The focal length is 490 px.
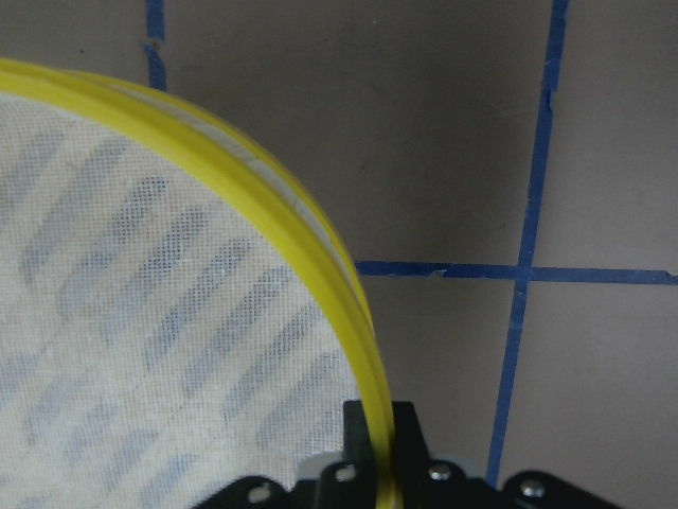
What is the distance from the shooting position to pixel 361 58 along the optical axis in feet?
0.961

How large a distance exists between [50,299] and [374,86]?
0.214 metres

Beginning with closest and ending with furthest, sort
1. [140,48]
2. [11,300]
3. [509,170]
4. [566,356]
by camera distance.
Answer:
[11,300] < [140,48] < [509,170] < [566,356]

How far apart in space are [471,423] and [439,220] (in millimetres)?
157

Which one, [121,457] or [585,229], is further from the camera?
[585,229]

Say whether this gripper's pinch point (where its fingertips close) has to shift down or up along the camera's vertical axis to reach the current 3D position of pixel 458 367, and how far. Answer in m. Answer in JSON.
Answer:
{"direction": "down", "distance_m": 0.023}

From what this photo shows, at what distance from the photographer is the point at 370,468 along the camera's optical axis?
0.120 m

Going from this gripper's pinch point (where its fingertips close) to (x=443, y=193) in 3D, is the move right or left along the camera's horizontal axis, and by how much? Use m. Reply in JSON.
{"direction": "right", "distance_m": 0.054}

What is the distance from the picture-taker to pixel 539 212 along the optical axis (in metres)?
0.323

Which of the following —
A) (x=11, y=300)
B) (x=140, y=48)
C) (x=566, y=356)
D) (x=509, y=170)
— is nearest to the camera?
(x=11, y=300)

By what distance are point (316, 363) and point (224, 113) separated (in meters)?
0.193

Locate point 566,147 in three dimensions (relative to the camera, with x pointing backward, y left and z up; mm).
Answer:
(-313, -143, 68)

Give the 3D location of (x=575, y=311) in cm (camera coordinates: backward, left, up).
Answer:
(-34.4, -16.4, -4.0)

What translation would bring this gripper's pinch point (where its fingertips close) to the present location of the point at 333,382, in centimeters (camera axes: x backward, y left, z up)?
(-0.1, 1.4, 1.6)

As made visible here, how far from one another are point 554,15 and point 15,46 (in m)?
0.316

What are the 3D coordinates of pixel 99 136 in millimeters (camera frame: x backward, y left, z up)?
(-142, 70, 34)

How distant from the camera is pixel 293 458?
171 millimetres

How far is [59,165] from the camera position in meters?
0.145

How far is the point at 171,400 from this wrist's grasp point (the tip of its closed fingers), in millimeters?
70

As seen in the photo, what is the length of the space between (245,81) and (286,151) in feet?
0.154

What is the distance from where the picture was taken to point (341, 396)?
162mm

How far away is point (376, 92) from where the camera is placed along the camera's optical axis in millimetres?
298

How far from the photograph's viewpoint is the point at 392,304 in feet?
1.096

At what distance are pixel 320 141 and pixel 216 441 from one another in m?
0.192

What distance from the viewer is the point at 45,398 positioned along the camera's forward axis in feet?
0.539

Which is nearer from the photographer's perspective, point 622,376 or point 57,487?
point 57,487
